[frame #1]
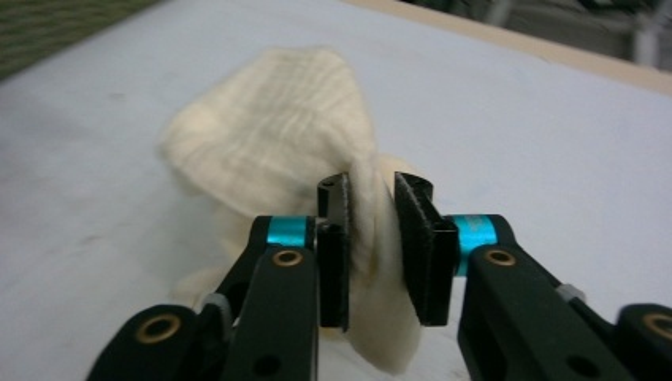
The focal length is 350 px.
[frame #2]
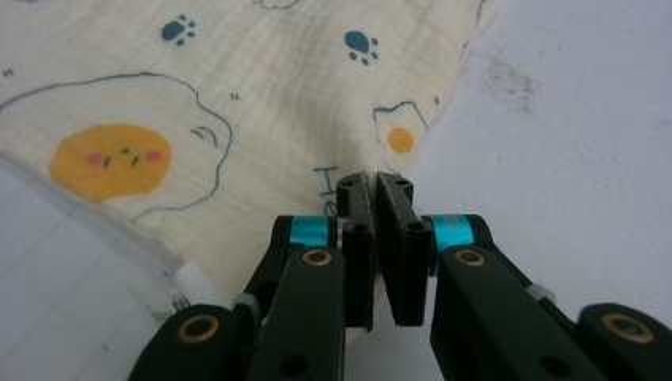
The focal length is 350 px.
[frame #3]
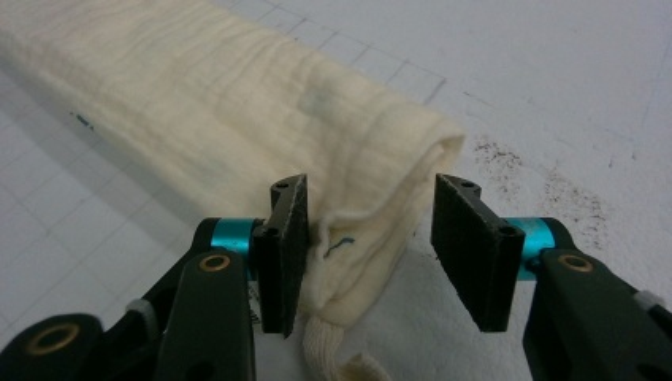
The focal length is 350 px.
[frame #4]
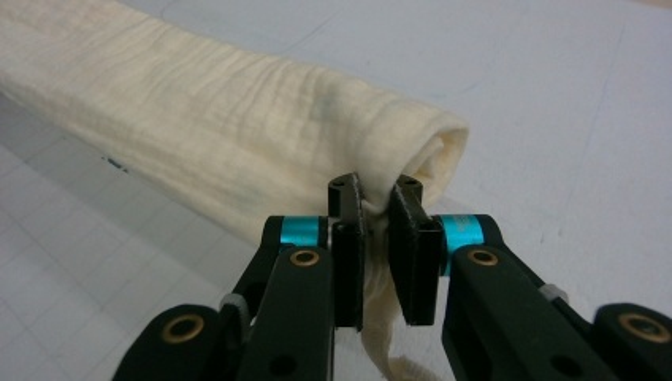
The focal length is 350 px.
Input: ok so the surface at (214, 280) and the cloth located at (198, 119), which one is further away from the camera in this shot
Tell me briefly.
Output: The surface at (214, 280) is the more distant one.
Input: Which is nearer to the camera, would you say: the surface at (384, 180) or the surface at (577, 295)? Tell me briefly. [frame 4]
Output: It looks like the surface at (384, 180) is nearer.
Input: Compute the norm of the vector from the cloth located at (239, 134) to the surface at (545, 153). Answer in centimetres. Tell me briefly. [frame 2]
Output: Somewhere around 11.5 cm.
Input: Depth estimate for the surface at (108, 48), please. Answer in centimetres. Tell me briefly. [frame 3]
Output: Roughly 14.6 cm from the viewpoint.
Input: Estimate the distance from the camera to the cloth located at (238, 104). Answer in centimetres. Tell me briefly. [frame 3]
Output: Its depth is about 11.6 cm.
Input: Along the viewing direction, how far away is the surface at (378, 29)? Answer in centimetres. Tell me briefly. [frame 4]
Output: 26.4 cm from the camera.
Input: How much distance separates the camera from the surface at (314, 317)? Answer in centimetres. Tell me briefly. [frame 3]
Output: It's roughly 10.0 cm from the lens.
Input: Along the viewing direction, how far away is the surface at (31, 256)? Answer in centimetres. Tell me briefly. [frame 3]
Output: Depth: 11.3 cm.
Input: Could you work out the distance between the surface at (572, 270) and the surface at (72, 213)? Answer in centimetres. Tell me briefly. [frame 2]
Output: Approximately 16.4 cm.
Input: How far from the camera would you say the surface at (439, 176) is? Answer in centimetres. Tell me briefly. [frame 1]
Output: Around 23.0 cm.
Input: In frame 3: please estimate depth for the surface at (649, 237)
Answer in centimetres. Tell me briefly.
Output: It's roughly 11.1 cm from the lens.
